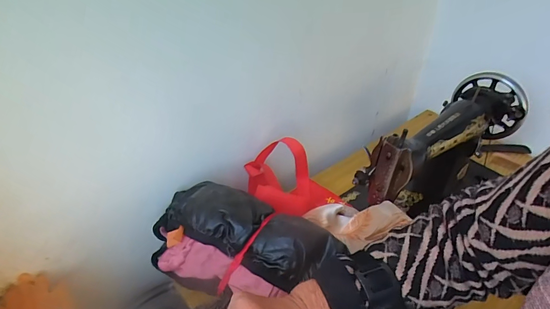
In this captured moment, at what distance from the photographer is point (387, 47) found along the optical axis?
69.4 cm

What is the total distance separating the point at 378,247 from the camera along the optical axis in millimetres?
352

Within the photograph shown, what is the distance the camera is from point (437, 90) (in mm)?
968

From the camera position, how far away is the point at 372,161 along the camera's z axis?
1.838 ft

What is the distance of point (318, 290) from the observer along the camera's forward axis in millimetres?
325

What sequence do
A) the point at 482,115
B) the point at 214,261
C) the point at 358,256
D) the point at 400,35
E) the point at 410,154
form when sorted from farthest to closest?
the point at 400,35 → the point at 482,115 → the point at 410,154 → the point at 214,261 → the point at 358,256

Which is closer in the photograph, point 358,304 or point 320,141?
point 358,304

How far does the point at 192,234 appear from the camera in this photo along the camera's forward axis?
0.456m

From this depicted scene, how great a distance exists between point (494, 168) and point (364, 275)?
61.2 centimetres

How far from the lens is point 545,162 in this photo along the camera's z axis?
0.858ft

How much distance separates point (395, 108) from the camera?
94.2 cm

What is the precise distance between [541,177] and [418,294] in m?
0.151

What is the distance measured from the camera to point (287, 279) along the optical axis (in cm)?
42.0

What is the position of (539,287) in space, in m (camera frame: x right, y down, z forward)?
(0.185, 0.093, 0.230)

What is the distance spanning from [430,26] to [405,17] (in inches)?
5.67

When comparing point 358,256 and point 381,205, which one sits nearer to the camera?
point 358,256

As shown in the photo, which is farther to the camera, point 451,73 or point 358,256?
point 451,73

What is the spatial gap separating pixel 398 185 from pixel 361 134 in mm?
440

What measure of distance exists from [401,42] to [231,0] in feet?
1.337

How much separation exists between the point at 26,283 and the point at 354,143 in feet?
2.677

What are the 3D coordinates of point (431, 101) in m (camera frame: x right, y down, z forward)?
(0.473, -0.160, 0.994)

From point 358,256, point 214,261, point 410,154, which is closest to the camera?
point 358,256

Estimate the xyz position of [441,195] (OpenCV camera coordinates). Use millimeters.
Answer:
(365, 90, 720)
